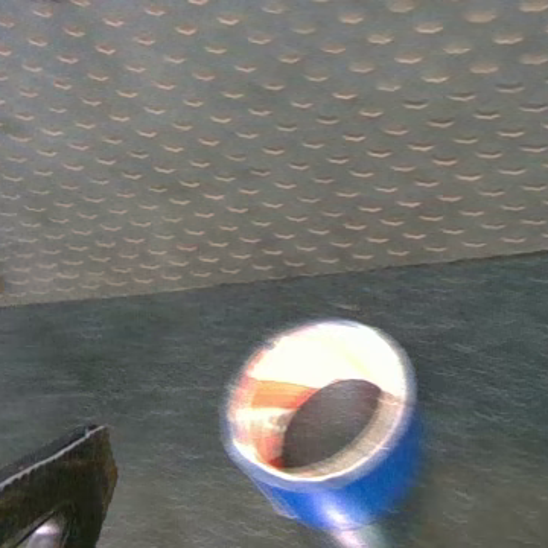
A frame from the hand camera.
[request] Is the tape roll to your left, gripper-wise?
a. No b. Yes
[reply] b
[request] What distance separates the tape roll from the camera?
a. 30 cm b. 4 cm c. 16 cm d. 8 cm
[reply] a
